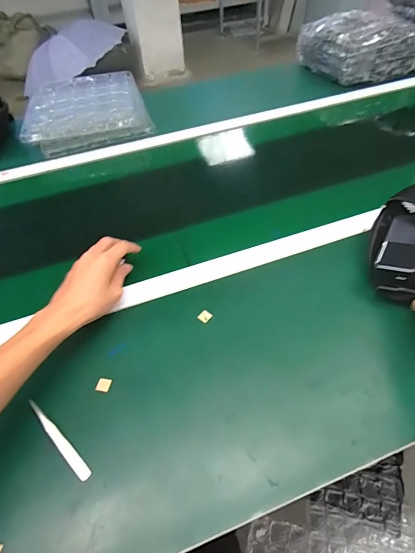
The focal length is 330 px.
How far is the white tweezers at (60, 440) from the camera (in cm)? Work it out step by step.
Edge pixels: (29, 400), (88, 478)
Physical size parallel to the image plane ≈ 11.5 cm
Size in the image = sqrt((88 - 29)^2 + (478 - 400)^2) = 98 px
Depth = focal length * physical size / size in the image = 330 * 11.5 / 98 = 38.7 cm
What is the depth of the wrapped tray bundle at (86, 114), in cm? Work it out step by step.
Edge pixels: (19, 133), (145, 105)
Physical size parallel to the image plane ≈ 33.9 cm
Size in the image = sqrt((145 - 19)^2 + (133 - 105)^2) = 129 px
Depth = focal length * physical size / size in the image = 330 * 33.9 / 129 = 86.7 cm
